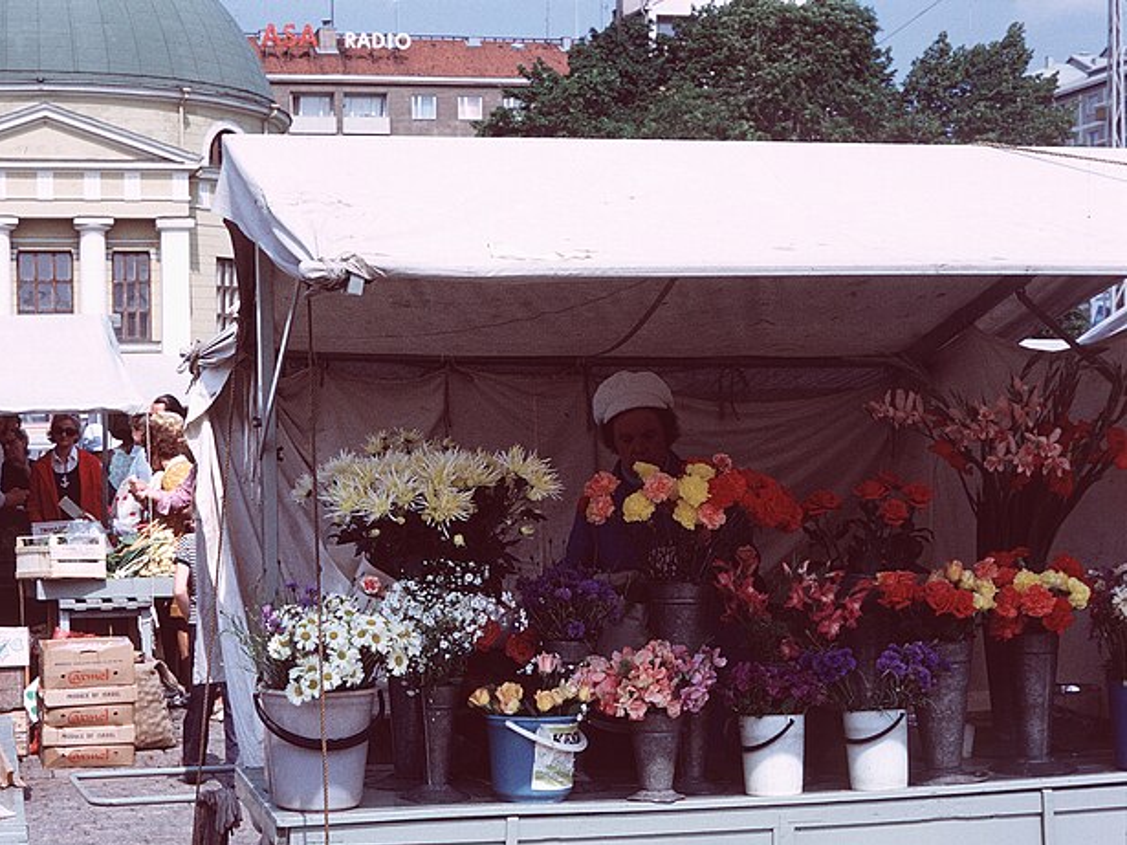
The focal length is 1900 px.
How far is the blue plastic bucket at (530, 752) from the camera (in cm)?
543.8
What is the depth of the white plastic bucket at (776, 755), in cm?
552.0
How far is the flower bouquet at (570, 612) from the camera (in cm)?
569.9
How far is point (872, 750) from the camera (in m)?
5.586
